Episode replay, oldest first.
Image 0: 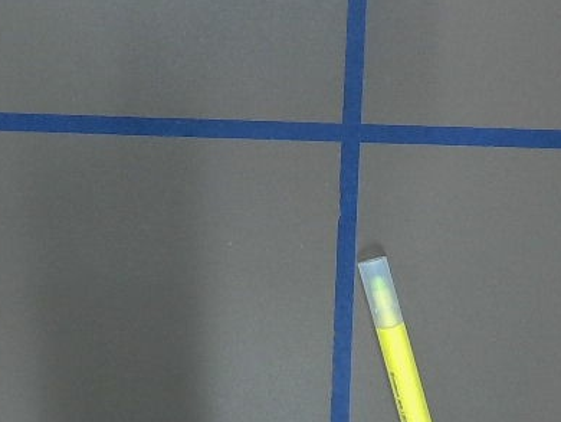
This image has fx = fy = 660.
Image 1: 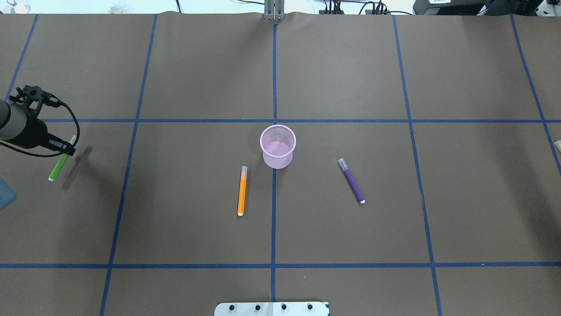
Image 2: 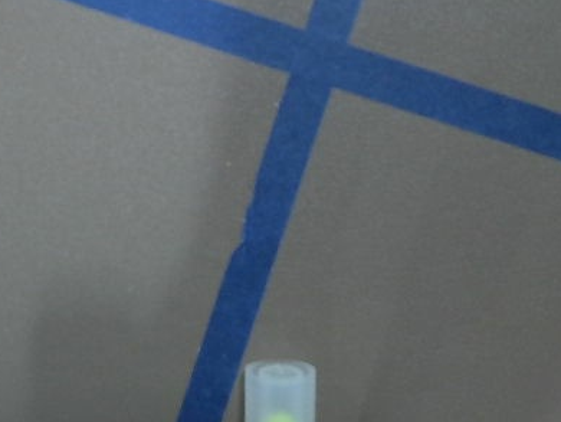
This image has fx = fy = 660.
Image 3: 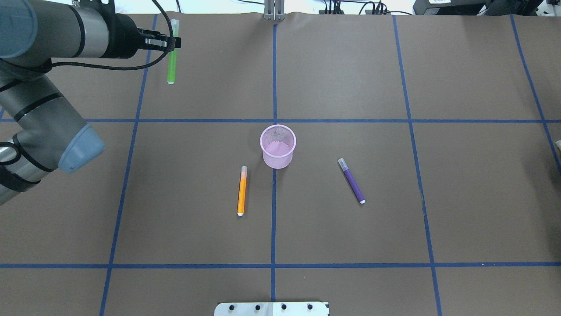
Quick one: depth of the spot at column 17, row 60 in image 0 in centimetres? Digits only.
35.7
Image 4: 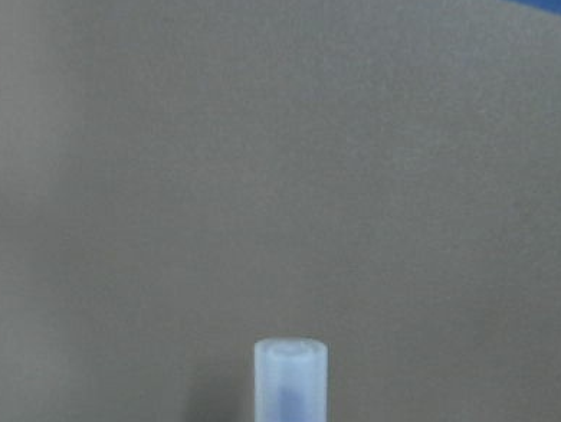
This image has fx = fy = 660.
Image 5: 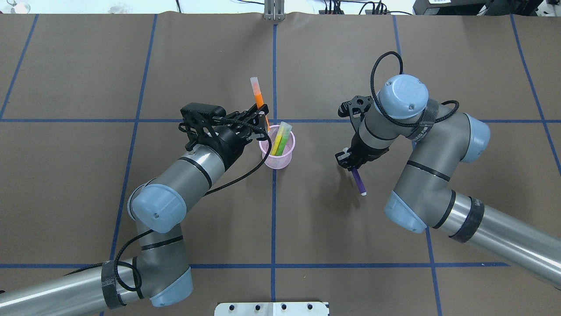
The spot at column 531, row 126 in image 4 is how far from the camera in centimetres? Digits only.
18.8
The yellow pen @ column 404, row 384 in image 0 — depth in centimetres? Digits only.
36.2
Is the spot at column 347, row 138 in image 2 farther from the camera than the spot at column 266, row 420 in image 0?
no
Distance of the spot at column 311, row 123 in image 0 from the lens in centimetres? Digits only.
36.3
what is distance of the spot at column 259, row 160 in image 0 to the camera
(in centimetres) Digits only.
36.4
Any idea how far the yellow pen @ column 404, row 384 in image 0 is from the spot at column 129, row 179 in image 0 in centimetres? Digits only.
18.6
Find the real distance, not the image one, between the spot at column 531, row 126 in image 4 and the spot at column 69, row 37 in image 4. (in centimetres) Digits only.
13.2
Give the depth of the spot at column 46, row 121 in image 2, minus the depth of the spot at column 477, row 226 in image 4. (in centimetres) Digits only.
-4.3
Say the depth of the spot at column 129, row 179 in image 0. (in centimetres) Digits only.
36.2
